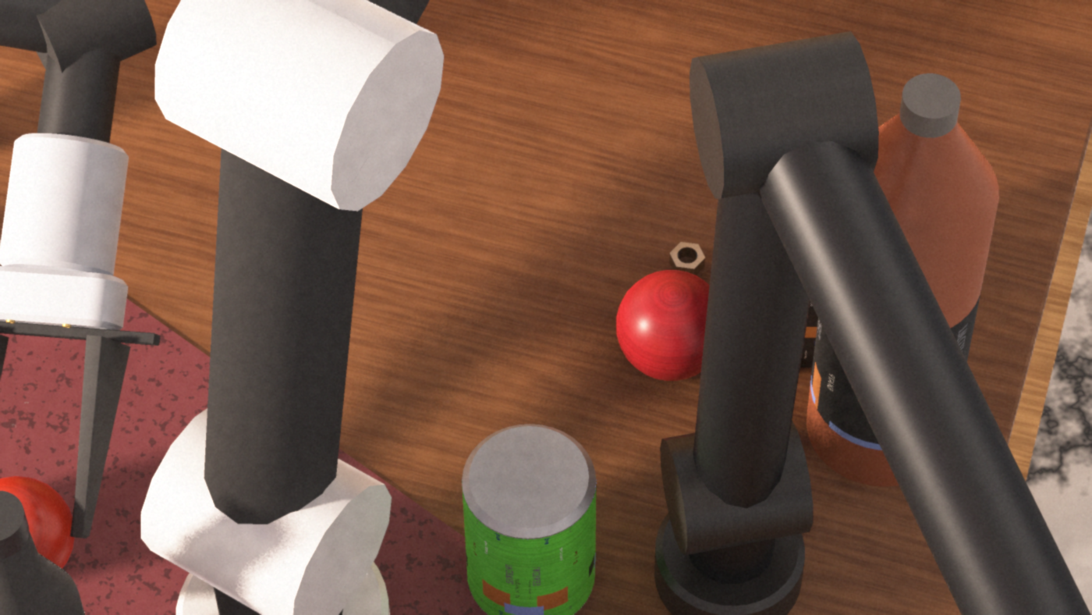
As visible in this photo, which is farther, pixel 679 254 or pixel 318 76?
pixel 679 254

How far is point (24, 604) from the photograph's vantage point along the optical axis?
148.9 centimetres

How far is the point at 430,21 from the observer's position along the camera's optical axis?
1941 millimetres

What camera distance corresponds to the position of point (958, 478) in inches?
49.37

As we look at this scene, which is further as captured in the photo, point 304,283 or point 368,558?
point 368,558

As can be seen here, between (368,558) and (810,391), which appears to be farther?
(810,391)

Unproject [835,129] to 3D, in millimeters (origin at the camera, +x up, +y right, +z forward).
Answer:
(79, 128, 1285)

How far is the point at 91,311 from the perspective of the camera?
5.258 feet

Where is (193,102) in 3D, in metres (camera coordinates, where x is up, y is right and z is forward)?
(0.094, -0.161, 1.333)

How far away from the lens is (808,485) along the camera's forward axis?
5.196 ft

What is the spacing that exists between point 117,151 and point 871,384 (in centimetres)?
53.3

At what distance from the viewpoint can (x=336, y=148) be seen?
130.0 cm

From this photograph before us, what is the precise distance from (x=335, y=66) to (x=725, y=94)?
0.174m

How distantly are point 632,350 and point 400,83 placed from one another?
17.55 inches

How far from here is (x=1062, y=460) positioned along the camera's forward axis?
8.637 feet

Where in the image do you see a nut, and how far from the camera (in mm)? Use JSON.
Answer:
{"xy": [689, 252], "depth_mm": 1823}

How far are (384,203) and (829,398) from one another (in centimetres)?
33.6

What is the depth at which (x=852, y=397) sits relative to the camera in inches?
65.56

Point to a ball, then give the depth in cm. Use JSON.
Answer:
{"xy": [664, 325], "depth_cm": 172.4}
